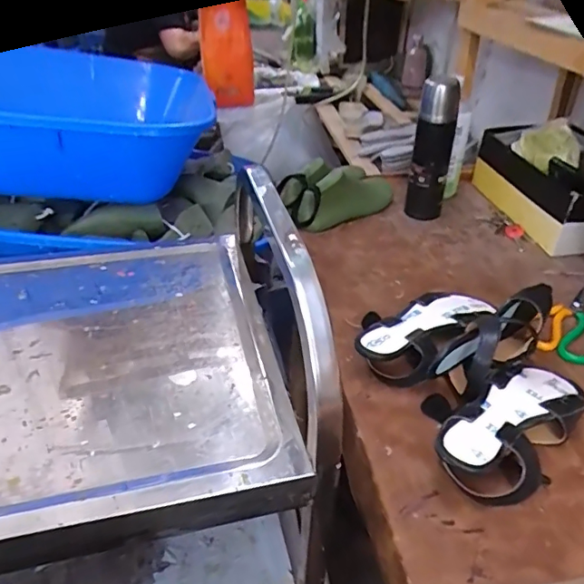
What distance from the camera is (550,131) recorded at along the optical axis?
92.4 centimetres

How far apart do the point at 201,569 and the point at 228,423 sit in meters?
0.28

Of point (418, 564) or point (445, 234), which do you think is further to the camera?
point (445, 234)

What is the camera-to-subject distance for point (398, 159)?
3.998ft

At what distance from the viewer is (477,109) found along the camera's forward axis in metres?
1.50

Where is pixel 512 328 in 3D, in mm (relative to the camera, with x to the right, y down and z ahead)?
(290, 48, 671)

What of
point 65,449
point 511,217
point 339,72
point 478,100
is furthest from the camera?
point 339,72

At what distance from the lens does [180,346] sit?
61.0 cm

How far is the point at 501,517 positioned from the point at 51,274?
63.8 cm

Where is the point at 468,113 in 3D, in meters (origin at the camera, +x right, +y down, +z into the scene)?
(0.333, -0.337, 0.965)

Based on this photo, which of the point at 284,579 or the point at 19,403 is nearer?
the point at 19,403

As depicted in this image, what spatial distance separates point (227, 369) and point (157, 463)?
0.451 ft

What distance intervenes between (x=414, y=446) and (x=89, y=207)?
749 mm

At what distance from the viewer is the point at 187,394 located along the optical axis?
1.785 feet

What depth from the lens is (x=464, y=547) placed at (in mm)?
446

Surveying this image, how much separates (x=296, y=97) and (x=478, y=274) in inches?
47.34

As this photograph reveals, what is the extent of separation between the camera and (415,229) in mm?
931

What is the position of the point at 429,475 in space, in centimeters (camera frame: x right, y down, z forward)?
(13.6, 18.2, 50.7)

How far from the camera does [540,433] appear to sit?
0.52 m

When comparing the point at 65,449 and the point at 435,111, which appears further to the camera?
the point at 435,111

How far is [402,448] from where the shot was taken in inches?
20.99

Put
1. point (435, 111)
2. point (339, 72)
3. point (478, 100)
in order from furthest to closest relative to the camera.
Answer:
1. point (339, 72)
2. point (478, 100)
3. point (435, 111)

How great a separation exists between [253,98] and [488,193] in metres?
1.10
